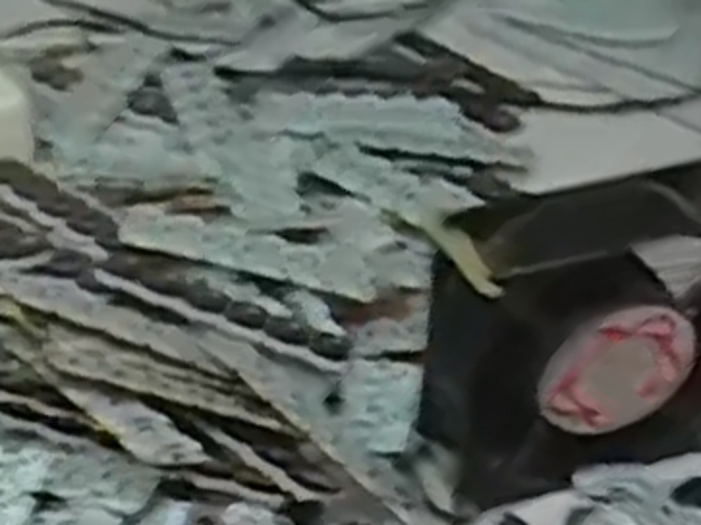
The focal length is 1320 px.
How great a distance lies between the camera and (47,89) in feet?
2.389

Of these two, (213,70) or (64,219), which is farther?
(213,70)

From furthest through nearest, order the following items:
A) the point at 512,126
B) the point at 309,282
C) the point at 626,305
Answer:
the point at 512,126, the point at 309,282, the point at 626,305

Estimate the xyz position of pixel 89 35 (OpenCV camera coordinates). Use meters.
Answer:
(-0.154, -0.135, 0.774)

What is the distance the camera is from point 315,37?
0.777m

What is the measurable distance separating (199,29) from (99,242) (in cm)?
27.9

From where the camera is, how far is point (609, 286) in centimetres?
45.0

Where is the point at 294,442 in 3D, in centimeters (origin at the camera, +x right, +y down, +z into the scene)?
(-2.1, 6.7, 48.5)

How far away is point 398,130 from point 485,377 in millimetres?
249

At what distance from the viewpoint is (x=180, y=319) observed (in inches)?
20.38

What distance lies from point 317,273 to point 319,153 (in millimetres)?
117

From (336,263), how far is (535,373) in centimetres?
12.7

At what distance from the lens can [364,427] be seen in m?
0.508

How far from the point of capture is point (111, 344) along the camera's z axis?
0.489 m

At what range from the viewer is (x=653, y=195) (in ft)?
1.562

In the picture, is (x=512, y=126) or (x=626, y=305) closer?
(x=626, y=305)

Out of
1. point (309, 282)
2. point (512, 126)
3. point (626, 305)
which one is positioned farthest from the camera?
point (512, 126)

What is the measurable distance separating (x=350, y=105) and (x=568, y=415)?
0.270 meters

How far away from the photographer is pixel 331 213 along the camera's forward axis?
0.613 metres

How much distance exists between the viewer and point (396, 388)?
1.699ft

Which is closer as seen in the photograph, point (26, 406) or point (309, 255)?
point (26, 406)

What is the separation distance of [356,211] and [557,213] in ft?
0.536

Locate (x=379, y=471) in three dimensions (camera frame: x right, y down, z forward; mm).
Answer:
(11, 79, 496)
